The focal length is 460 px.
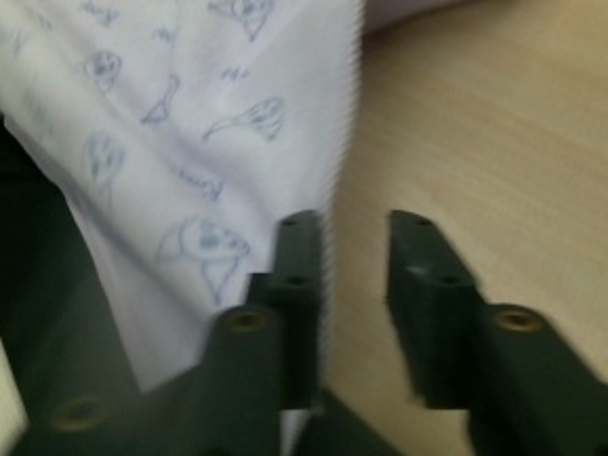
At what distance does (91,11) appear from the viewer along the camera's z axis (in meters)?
0.207

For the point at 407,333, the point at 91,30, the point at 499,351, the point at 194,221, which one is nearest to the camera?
the point at 499,351

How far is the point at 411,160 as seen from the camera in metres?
0.163

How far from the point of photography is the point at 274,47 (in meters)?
0.167

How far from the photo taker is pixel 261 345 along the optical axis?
0.204 ft

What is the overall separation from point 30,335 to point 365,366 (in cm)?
18.2

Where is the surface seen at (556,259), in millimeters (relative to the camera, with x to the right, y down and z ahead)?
(77, 10, 138)

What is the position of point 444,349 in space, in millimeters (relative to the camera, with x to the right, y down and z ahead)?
(24, 21, 77)

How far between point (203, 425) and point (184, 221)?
0.098m

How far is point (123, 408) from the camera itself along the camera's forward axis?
58mm

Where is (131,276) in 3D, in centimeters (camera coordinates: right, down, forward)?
(-6.1, 1.7, 16.4)

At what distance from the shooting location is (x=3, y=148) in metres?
0.324

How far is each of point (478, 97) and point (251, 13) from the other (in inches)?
3.73

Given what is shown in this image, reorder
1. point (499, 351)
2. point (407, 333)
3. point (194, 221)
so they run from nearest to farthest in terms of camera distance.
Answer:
point (499, 351) → point (407, 333) → point (194, 221)

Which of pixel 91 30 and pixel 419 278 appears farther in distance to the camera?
pixel 91 30

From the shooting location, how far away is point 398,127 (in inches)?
6.65

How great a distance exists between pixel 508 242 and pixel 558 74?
68 mm

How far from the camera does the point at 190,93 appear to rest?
175 millimetres

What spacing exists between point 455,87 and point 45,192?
0.842 feet

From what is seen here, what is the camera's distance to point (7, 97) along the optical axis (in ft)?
0.627

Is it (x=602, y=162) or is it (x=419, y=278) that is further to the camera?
(x=602, y=162)

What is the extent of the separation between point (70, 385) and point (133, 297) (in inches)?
3.55

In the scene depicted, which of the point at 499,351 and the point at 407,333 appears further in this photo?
the point at 407,333
